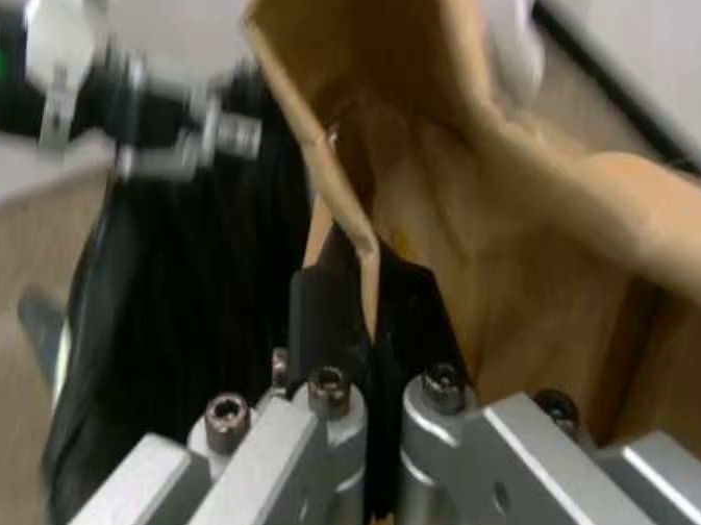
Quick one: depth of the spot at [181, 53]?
28.6 inches.
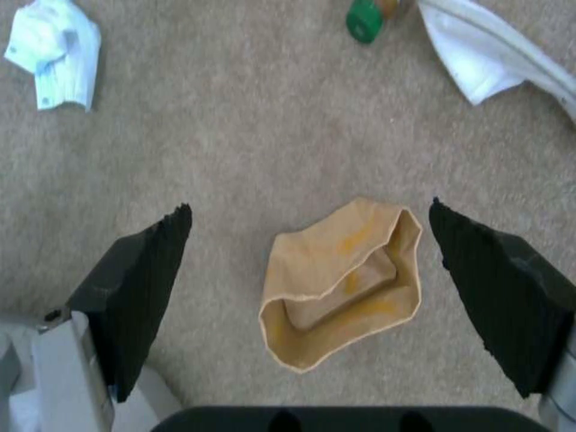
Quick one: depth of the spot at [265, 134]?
14.7 inches.
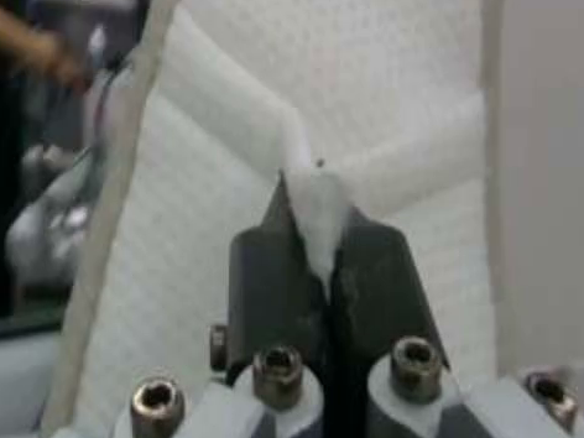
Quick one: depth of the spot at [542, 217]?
54.8 inches.
